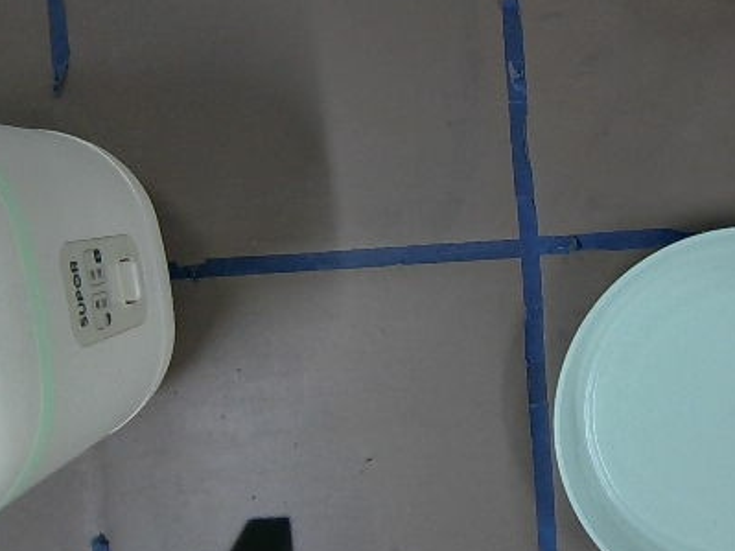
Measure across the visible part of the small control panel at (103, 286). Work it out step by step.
Actual size ≈ 4.2 cm
Endpoints: (97, 240), (111, 337)
Size in pixels = sqrt((111 - 97)^2 + (337 - 240)^2) = 98 px
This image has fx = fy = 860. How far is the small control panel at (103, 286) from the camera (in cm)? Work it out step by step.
Depth = focal length * actual size / size in pixels = 860 * 4.2 / 98 = 36.9 cm
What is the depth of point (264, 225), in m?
0.47
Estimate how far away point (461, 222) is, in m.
0.46
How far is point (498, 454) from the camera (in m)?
0.47
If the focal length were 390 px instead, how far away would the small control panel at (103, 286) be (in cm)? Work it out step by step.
Depth = focal length * actual size / size in pixels = 390 * 4.2 / 98 = 16.7 cm
